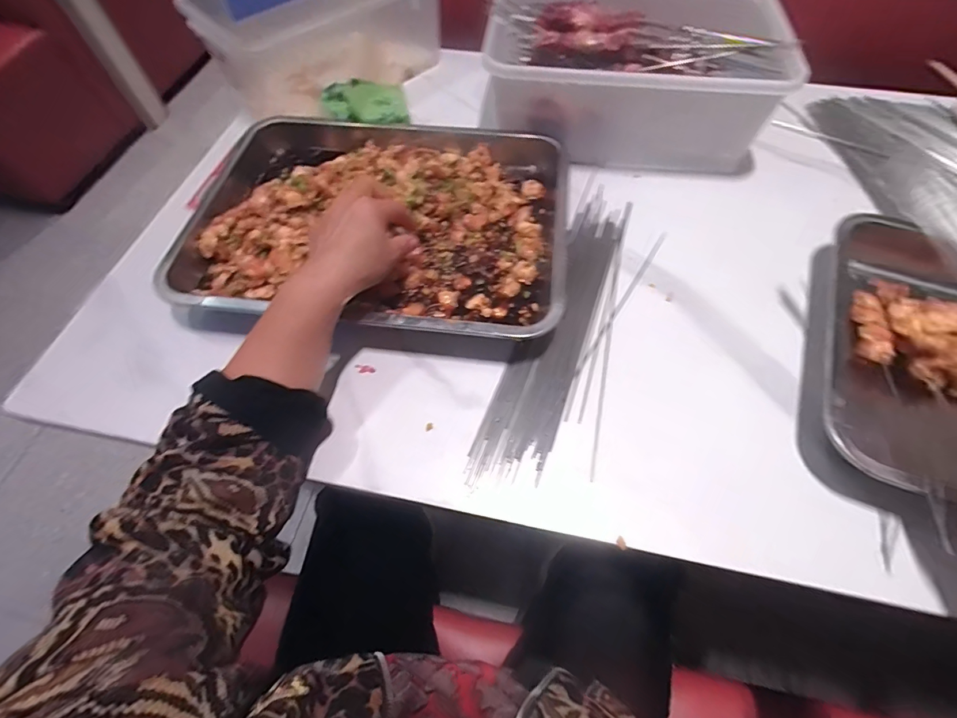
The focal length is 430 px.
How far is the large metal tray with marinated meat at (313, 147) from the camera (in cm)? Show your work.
Edges: (169, 247), (565, 283)
Physical size ≈ 43.9 cm
Apparent size = √((565 − 169)² + (283 − 247)²) = 398 px
Distance from the camera = focal length × physical size ÷ apparent size = 430 × 43.9 ÷ 398 = 47.4 cm
